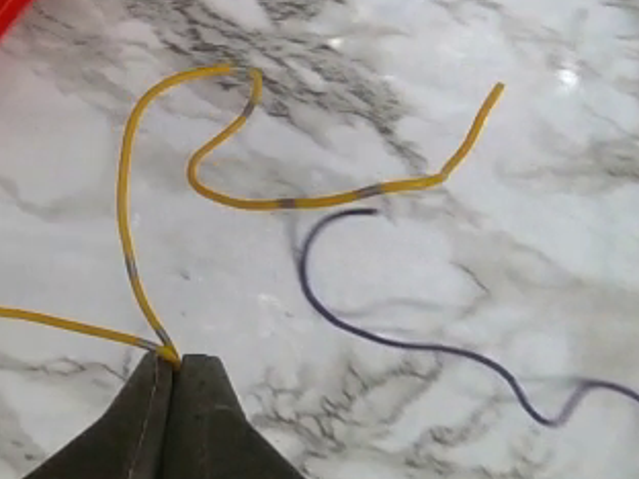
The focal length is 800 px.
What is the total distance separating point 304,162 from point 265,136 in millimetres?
13

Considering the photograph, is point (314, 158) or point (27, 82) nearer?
point (27, 82)

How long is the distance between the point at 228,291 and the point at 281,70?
0.202 ft

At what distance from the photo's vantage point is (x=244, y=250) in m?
0.221

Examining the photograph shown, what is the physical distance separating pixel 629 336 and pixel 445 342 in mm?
65

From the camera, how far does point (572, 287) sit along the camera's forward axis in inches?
10.16

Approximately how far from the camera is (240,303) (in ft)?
0.737

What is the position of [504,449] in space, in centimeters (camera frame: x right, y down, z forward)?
(5.9, 6.8, 26.6)

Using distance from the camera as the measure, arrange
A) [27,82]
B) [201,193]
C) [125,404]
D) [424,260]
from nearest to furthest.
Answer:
[125,404], [27,82], [201,193], [424,260]

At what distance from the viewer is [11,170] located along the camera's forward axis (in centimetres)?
19.6

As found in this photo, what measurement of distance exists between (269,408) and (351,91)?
0.094m

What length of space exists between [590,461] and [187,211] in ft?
0.539

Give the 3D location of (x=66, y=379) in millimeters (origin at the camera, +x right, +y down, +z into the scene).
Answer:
(-70, 39, 214)

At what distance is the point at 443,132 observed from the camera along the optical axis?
0.759 ft

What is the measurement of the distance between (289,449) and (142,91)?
11.4 cm

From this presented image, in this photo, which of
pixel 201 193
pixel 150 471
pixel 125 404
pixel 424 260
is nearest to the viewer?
pixel 150 471

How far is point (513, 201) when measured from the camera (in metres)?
0.244

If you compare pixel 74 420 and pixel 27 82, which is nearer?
pixel 27 82

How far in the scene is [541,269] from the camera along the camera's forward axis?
0.253m

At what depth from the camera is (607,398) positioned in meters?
0.274

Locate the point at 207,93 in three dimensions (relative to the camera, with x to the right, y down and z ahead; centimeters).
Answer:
(-2.9, -3.8, 20.7)

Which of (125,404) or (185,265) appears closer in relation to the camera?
(125,404)

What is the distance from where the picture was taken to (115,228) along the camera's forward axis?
0.208m
